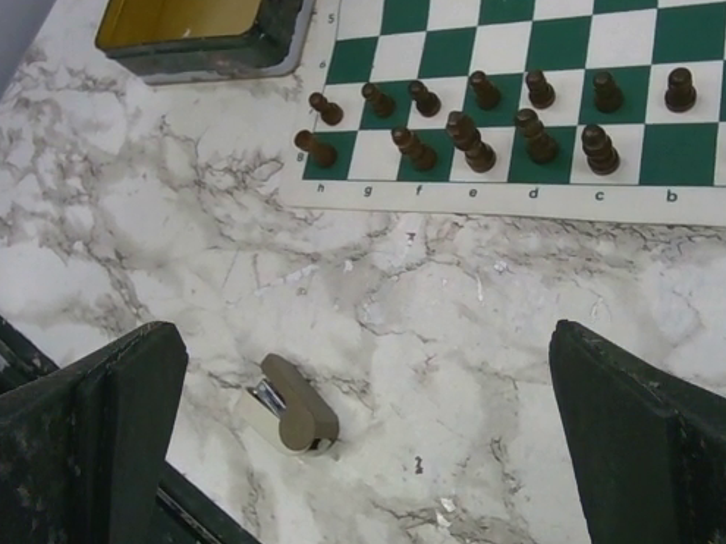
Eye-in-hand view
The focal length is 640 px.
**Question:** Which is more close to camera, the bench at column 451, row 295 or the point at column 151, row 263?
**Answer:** The bench at column 451, row 295

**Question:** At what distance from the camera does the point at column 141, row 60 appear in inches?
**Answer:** Roughly 20.4 inches

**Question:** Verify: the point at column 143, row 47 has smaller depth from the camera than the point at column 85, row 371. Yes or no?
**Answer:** No

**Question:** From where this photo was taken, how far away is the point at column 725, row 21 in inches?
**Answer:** Roughly 13.3 inches

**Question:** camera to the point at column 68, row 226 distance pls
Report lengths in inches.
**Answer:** Roughly 22.2 inches

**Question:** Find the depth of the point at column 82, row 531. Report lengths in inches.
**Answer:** Roughly 4.1 inches

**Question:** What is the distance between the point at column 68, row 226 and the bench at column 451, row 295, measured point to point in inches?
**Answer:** Roughly 14.4 inches

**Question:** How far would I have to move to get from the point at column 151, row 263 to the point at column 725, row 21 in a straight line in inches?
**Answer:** Roughly 16.6 inches

